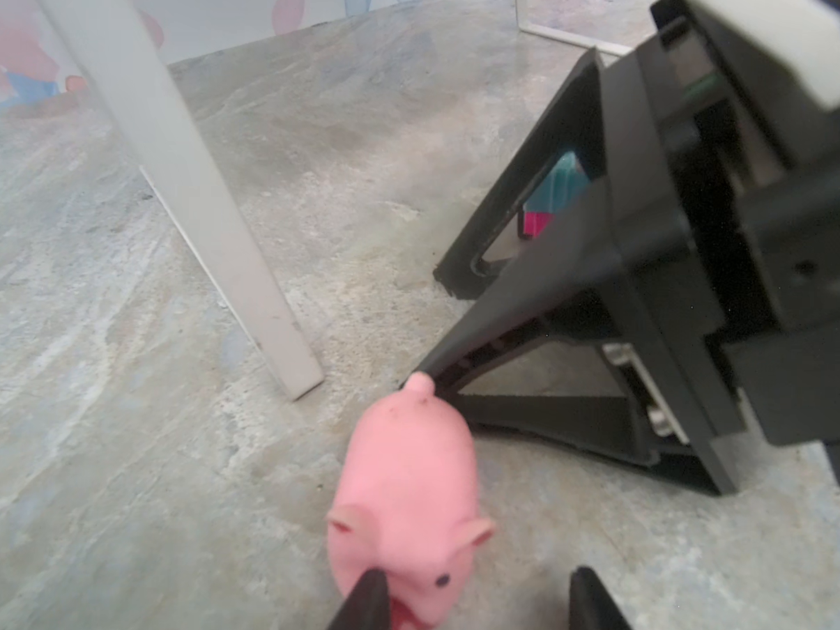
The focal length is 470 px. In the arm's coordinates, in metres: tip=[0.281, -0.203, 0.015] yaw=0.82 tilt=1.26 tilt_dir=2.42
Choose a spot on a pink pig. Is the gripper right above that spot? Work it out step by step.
Pink pig: pixel (403, 525)
Where the gripper would land: (481, 613)
Error right in the picture: about -0.012 m
Error up in the picture: about 0.008 m
Picture right, in the arm's axes = (cos(yaw), sin(yaw)) = (cos(0.82), sin(0.82)) = (0.682, 0.731)
Picture up, in the arm's axes = (-sin(yaw), cos(yaw)) = (-0.731, 0.682)
Move = error right * picture right + error up * picture up = -0.012 * (0.682, 0.731) + 0.008 * (-0.731, 0.682) = (-0.014, -0.003) m
Target = tip + move = (0.281, -0.203) + (-0.014, -0.003) = (0.267, -0.206) m
Distance to move = sqrt((-0.014)^2 + (-0.003)^2) = 0.014 m
Lined up (within 0.02 m)? 0.014 < 0.02, so yes
